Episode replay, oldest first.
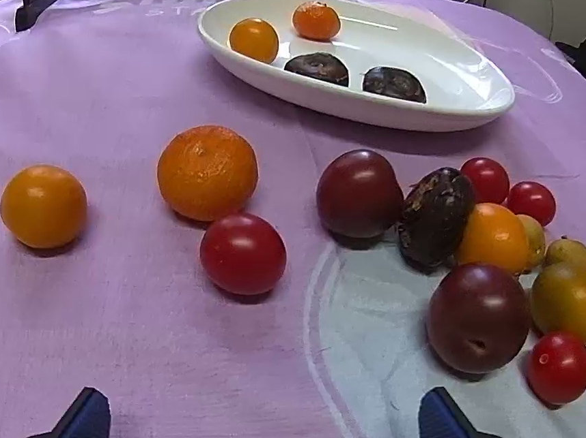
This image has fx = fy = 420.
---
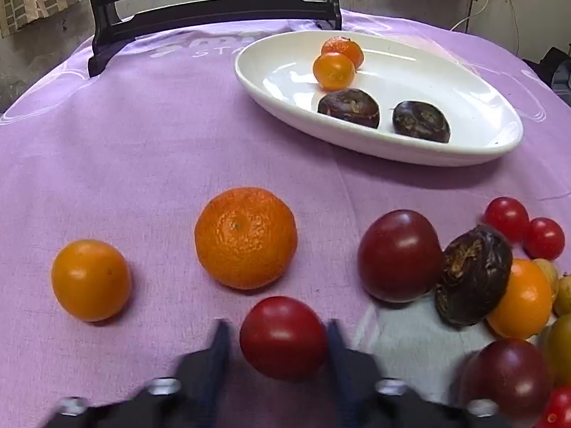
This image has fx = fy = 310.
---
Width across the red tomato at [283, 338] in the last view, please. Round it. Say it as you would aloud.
Three centimetres.
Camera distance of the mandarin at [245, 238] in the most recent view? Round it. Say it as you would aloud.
Twelve centimetres.
